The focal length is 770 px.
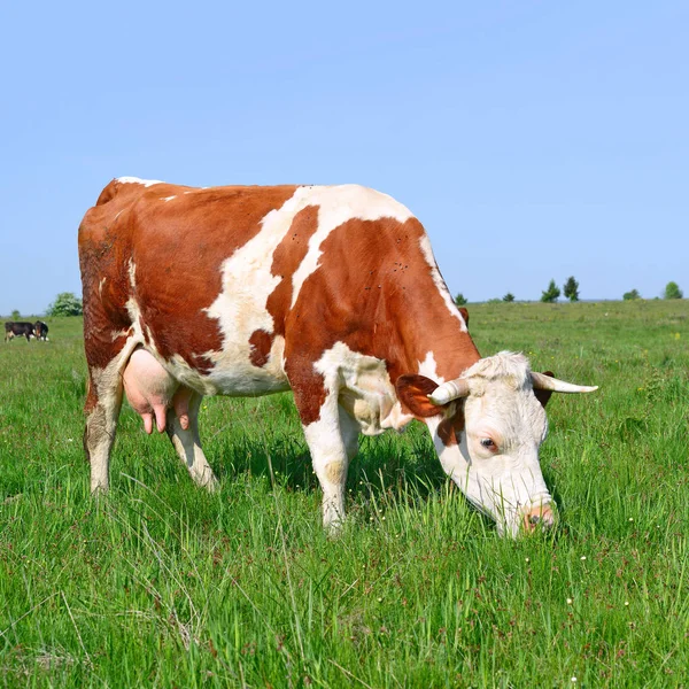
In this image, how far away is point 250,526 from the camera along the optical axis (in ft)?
13.9

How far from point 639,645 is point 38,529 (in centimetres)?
311

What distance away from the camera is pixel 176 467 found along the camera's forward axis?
6.06 metres

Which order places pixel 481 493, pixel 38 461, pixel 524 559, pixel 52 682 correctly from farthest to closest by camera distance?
pixel 38 461
pixel 481 493
pixel 524 559
pixel 52 682

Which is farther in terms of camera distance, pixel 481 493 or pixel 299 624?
pixel 481 493

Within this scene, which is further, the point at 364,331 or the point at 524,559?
the point at 364,331

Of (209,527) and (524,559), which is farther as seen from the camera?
(209,527)

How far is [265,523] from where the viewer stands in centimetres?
448

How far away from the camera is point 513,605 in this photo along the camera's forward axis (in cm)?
321

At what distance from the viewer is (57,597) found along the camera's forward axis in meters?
3.38

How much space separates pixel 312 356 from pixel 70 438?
11.4 feet

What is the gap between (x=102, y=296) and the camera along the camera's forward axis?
6.29 meters

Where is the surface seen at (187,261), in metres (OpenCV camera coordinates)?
(-1.13, -0.60, 5.57)

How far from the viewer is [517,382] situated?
4.21 meters

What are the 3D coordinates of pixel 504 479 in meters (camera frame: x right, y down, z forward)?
(0.87, 0.74, 4.20)

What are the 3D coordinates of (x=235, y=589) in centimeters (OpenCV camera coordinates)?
(-46, 105, 329)

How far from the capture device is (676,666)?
9.06ft

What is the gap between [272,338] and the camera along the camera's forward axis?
520 cm

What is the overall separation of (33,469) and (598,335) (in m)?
19.1

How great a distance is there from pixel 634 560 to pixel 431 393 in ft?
4.32

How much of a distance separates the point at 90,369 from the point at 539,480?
406cm

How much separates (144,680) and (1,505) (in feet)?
7.92

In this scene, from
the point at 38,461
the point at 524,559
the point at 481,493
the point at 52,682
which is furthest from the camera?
the point at 38,461
